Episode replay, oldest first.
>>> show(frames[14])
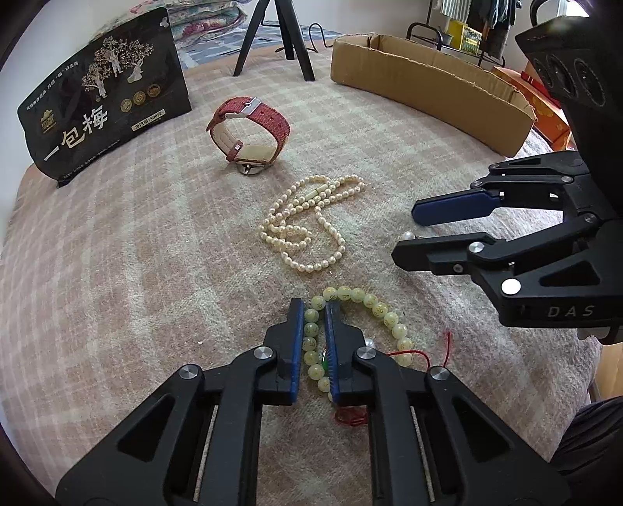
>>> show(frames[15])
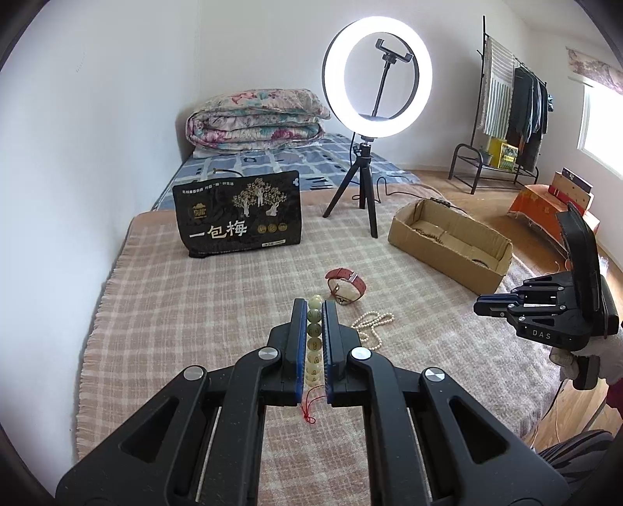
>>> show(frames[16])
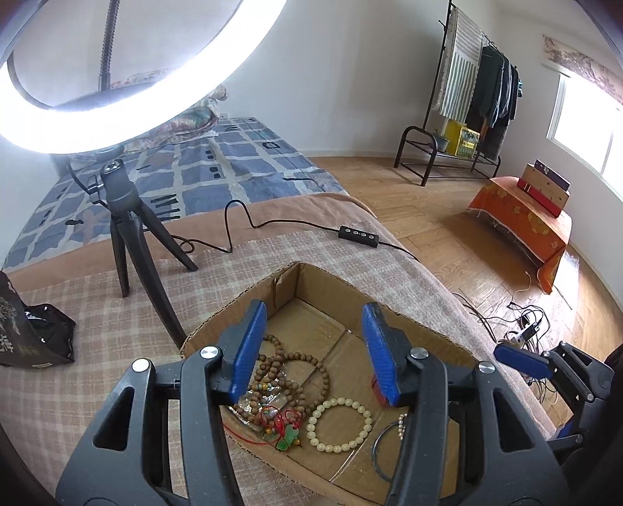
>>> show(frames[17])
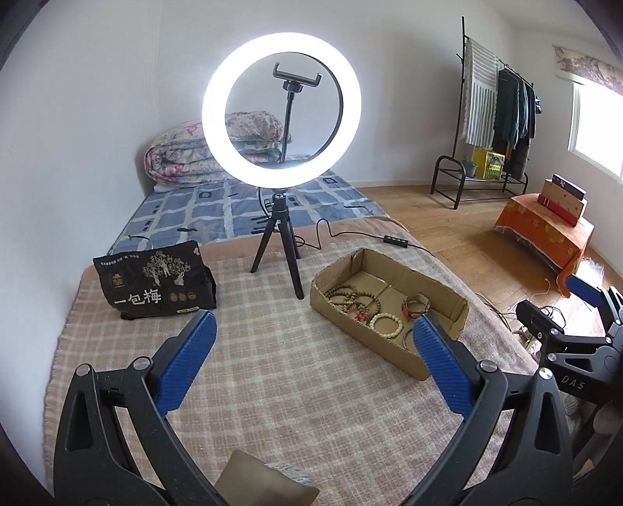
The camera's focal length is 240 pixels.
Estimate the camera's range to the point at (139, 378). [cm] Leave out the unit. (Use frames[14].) 9.4
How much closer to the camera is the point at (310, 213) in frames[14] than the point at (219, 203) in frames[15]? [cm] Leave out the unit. 25.9
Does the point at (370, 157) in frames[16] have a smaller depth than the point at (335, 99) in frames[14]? nope
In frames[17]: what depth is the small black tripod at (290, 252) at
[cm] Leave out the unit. 46.2
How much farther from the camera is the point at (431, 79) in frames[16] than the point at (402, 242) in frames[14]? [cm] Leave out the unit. 147.9
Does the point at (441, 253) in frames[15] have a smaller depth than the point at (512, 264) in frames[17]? yep
